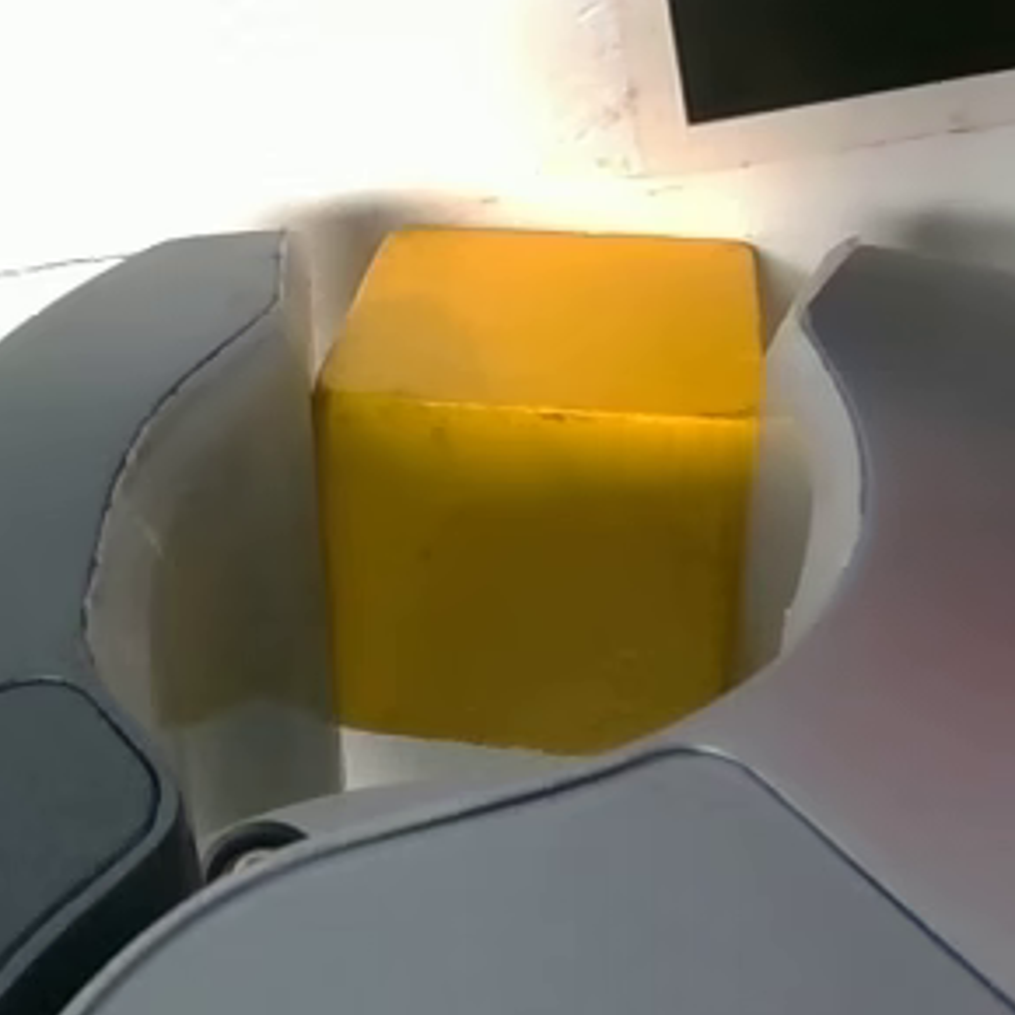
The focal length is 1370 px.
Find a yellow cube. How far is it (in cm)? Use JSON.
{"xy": [540, 397], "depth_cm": 11.8}
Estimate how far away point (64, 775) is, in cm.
7.2
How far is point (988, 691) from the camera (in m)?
0.07
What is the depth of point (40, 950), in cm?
6.4
